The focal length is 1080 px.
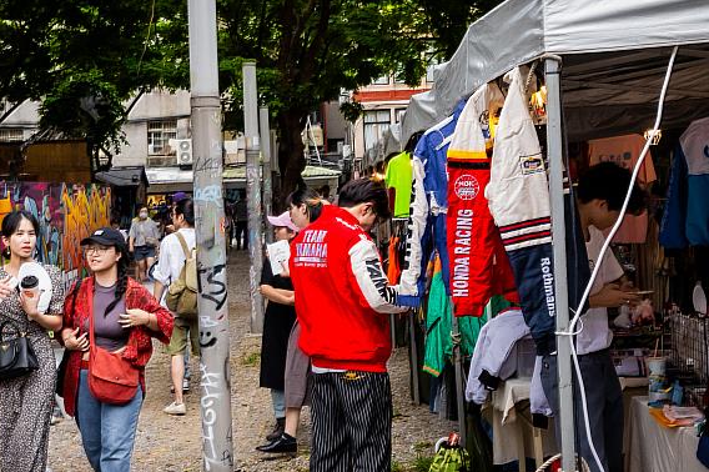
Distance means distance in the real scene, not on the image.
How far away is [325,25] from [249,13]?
387 centimetres

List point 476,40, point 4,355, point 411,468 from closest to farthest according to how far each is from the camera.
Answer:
1. point 476,40
2. point 4,355
3. point 411,468

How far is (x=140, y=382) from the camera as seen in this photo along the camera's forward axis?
6.42 m

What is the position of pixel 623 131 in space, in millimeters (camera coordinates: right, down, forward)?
(2281, -886, 9225)

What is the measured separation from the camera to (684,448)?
4.97m

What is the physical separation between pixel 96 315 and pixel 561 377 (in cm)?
321

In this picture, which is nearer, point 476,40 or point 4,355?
point 476,40

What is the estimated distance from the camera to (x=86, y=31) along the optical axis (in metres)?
27.9

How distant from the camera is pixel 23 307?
6303 mm

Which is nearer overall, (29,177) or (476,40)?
(476,40)

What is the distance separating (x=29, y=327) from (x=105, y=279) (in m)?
0.56

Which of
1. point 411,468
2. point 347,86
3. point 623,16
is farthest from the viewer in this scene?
point 347,86

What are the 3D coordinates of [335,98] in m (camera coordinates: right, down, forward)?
(-0.58, -4.10, 31.92)

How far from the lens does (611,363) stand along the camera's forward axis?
16.6 ft

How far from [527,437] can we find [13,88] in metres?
26.5

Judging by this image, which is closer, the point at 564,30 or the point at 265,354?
the point at 564,30

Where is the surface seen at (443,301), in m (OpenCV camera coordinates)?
(0.59, 0.43, 7.14)

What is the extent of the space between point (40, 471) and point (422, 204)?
2.81m

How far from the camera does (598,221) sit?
16.6 ft

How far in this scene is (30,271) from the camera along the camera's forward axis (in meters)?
6.35

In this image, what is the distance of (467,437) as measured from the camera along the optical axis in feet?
20.7

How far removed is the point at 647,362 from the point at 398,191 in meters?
4.03

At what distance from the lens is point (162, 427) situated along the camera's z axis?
31.0ft
